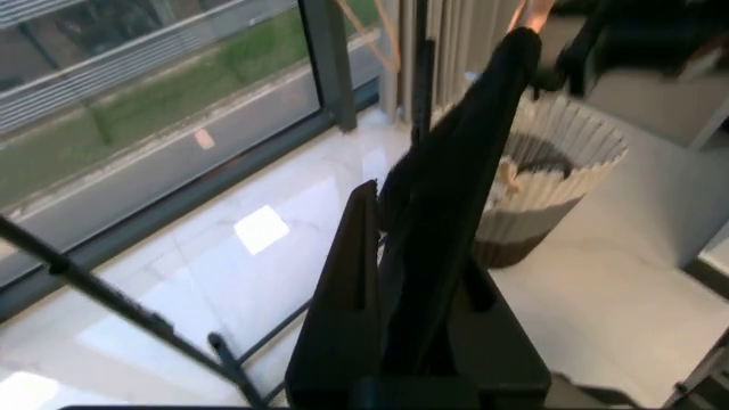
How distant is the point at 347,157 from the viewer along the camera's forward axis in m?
1.646

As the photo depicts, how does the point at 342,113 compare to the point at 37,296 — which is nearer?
the point at 37,296

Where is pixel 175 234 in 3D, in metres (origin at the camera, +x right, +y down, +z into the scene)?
(-0.717, 0.096, 1.451)

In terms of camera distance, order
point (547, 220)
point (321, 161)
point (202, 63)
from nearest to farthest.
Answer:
point (547, 220) < point (202, 63) < point (321, 161)

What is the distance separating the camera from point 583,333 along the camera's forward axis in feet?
3.884

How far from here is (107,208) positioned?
4.501 ft

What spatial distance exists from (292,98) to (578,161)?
1.166m

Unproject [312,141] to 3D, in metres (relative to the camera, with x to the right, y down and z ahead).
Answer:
(-0.218, -0.313, 1.724)

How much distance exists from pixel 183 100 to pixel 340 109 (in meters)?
0.647

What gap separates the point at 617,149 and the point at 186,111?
140.2cm

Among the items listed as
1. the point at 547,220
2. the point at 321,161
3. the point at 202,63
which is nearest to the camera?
the point at 547,220

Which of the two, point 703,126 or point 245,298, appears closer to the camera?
point 245,298

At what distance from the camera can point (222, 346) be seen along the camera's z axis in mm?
1154

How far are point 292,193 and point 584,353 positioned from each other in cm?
117.7

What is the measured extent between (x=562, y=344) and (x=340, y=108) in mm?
1250

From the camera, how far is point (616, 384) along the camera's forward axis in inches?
42.88

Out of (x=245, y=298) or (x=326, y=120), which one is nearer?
(x=245, y=298)

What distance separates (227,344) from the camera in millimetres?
1181

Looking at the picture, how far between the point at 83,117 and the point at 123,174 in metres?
0.248

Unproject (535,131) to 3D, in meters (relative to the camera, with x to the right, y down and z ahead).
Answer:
(0.579, -0.256, 1.214)

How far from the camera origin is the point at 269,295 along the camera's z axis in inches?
50.33

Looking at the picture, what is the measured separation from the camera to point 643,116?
5.428 feet

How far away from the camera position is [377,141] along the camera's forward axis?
1700 millimetres
